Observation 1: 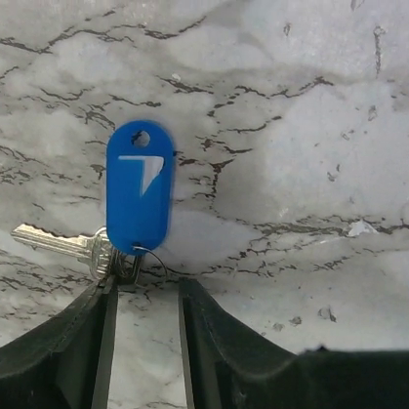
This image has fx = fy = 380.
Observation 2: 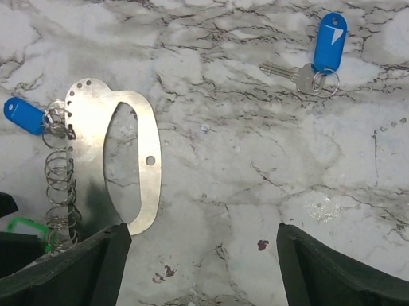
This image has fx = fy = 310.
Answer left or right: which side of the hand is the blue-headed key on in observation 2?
right
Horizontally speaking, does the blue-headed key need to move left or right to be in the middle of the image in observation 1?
right
